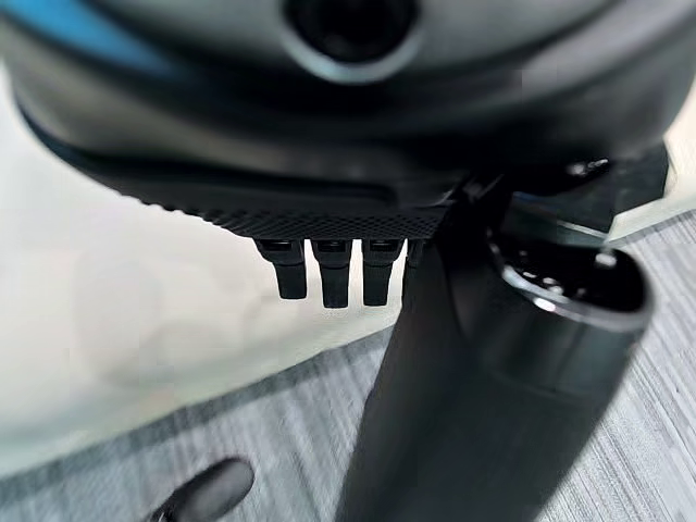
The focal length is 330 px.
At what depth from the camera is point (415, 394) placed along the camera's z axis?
0.233 ft

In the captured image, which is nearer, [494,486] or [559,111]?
[559,111]

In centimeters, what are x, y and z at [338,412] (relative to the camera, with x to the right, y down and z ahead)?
(-4.6, 25.8, 60.8)

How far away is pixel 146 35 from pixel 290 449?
653mm

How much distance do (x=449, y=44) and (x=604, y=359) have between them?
53 millimetres

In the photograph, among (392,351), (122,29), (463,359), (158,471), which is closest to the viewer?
(122,29)

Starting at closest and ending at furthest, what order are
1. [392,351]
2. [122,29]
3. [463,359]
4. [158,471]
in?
[122,29] < [463,359] < [392,351] < [158,471]

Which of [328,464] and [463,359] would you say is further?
[328,464]

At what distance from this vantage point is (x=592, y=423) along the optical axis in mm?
62

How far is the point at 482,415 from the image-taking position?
6.3cm

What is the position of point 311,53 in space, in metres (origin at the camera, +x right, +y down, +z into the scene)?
(-0.007, -0.028, 0.043)

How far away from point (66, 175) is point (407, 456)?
0.864ft

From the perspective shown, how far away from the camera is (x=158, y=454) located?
55.1cm

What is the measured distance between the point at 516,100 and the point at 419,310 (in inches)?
1.64

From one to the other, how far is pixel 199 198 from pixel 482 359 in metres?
0.062

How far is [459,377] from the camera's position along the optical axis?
2.47 inches

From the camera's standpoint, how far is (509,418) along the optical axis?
0.061 meters

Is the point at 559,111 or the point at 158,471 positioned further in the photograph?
the point at 158,471

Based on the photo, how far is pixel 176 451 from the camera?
559mm

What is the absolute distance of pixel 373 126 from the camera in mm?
49

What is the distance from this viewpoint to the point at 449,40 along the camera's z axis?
4.1 cm

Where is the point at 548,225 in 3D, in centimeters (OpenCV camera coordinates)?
(3.3, -0.9, 5.9)

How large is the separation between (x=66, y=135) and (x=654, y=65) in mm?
89
